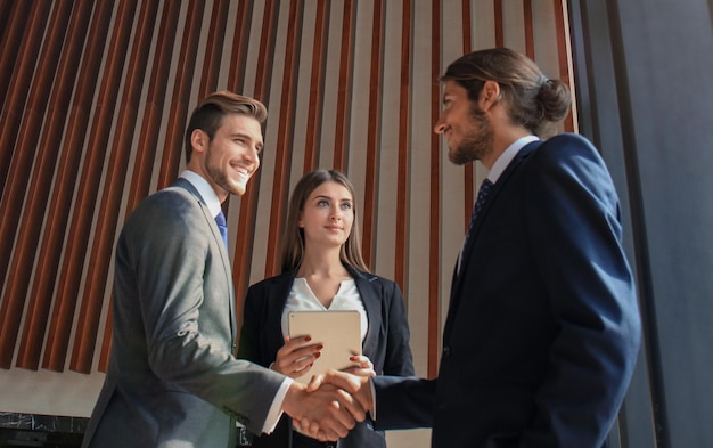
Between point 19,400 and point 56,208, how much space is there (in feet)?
3.80

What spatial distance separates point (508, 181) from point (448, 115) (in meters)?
0.35

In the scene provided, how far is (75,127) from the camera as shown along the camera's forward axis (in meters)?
4.34

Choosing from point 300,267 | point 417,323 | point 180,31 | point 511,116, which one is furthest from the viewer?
point 180,31

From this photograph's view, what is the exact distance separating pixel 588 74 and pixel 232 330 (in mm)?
2049

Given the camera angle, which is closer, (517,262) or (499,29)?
(517,262)

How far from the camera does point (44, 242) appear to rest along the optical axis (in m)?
4.11

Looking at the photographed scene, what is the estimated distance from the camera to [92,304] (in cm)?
392

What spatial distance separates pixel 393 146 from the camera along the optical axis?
3920mm

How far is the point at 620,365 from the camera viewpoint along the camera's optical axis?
100cm

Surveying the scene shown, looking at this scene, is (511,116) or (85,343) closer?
(511,116)

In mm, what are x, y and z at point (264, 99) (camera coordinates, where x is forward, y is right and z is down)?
(4230, -581, -787)

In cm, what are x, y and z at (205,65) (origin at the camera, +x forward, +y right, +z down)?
(438, -99, -104)

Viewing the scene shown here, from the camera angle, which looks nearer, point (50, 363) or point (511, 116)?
point (511, 116)

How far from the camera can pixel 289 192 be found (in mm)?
4012

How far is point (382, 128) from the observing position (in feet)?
13.1

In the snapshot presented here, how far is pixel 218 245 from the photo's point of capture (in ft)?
5.31

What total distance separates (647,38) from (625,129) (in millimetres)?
303

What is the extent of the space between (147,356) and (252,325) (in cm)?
61

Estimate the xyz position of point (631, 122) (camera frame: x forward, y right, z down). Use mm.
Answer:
(2115, 872, -321)

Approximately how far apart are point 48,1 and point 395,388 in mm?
4429

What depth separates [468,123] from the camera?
152 centimetres

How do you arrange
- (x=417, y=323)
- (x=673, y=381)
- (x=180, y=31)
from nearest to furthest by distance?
(x=673, y=381), (x=417, y=323), (x=180, y=31)
